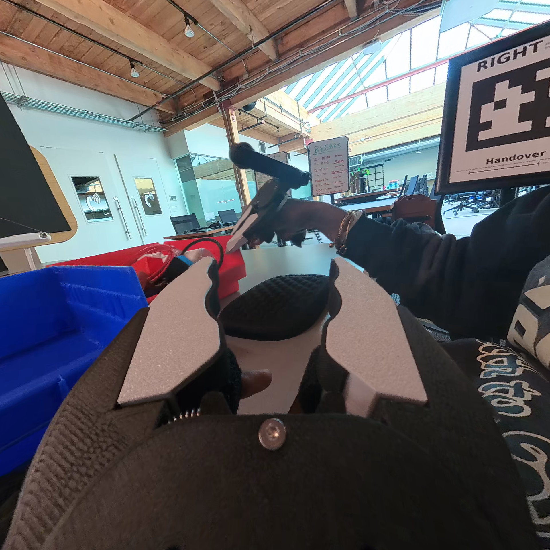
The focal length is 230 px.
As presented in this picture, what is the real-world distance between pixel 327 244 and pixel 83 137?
213.43 inches

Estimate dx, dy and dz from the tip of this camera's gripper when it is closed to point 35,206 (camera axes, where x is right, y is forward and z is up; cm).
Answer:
(-51.8, 35.8, 14.0)

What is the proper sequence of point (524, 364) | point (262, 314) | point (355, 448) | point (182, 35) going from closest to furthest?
point (355, 448) → point (524, 364) → point (262, 314) → point (182, 35)

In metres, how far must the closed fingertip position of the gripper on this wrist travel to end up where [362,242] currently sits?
0.253

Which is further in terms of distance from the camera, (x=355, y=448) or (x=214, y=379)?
(x=214, y=379)

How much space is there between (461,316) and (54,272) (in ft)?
1.738

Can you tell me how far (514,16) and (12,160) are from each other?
6.858 meters

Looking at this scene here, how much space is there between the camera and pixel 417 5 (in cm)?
283.4

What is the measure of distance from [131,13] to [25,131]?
2317mm

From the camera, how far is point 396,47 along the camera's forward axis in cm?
422.1

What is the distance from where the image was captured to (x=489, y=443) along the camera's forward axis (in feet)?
0.168

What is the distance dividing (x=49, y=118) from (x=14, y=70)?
0.640 meters

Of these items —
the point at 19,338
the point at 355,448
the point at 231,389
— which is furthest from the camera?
the point at 19,338

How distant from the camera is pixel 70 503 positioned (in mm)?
43

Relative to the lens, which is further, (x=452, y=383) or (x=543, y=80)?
(x=543, y=80)

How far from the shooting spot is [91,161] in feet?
13.779

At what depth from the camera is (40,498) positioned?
0.044 meters

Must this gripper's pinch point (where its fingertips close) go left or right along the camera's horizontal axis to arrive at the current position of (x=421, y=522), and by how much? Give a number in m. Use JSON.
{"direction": "right", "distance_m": 0.025}

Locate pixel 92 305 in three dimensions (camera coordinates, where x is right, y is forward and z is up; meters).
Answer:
(-0.210, 0.266, -0.036)

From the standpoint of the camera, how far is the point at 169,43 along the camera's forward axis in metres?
3.422

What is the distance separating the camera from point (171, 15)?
9.886 feet

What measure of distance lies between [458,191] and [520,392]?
0.497 m

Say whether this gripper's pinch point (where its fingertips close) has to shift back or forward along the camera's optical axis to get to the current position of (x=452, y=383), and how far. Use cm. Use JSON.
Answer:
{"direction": "back", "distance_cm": 8.1}

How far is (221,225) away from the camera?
9.921 feet

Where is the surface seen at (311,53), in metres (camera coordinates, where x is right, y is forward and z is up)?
(0.562, 3.581, 3.435)

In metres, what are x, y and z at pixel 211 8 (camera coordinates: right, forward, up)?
(-0.820, 2.982, 3.448)

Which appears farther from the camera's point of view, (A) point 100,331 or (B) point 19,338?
(B) point 19,338
